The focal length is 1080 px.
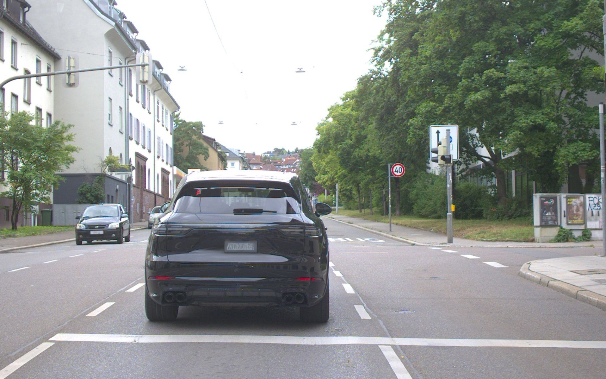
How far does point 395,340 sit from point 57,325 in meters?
3.63

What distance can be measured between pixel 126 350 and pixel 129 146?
6158 centimetres

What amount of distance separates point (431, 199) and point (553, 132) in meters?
27.5

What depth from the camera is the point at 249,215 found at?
1080cm

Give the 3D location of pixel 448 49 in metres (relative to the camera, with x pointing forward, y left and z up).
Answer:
(40.38, -5.41, 5.19)

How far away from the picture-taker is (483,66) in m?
38.6

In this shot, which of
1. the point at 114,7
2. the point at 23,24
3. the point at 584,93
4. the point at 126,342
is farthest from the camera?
the point at 114,7

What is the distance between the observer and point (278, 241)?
10.7 m

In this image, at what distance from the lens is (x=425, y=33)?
157 feet

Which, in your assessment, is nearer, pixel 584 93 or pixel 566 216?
pixel 566 216

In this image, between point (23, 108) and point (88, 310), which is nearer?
point (88, 310)

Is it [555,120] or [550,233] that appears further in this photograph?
[555,120]

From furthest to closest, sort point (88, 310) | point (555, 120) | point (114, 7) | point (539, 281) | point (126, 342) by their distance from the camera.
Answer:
point (114, 7), point (555, 120), point (539, 281), point (88, 310), point (126, 342)

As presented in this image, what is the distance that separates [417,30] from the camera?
1882 inches

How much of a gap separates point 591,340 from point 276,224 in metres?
3.43

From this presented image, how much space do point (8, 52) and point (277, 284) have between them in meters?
44.6

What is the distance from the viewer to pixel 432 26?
157ft

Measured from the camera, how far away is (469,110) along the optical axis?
38.7 m

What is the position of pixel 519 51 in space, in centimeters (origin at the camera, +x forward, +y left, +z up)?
(4220, -843, 532)

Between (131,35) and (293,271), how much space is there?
59.3m

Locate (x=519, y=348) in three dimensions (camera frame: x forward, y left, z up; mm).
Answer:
(10483, -2089, -1521)

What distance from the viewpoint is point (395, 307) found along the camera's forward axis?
45.5 feet

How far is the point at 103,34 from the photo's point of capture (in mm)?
65179
